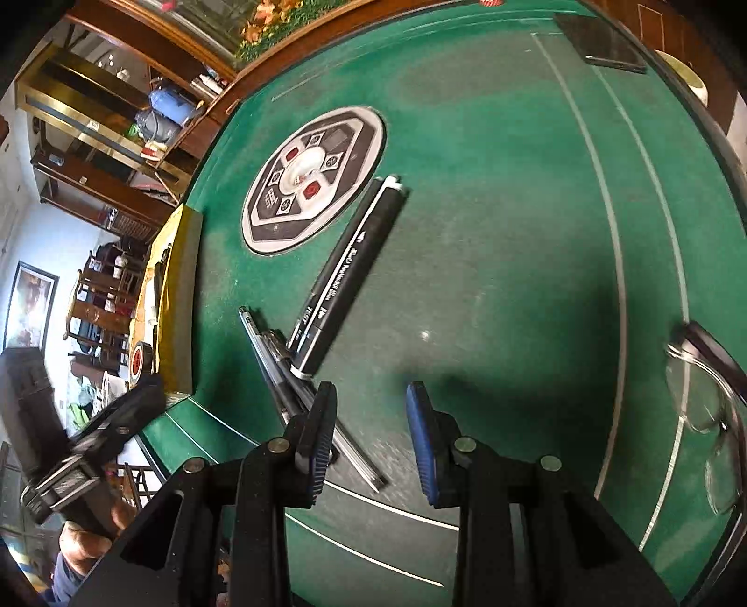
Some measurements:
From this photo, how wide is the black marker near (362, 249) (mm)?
21 millimetres
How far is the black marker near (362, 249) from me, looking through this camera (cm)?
18.3 centimetres
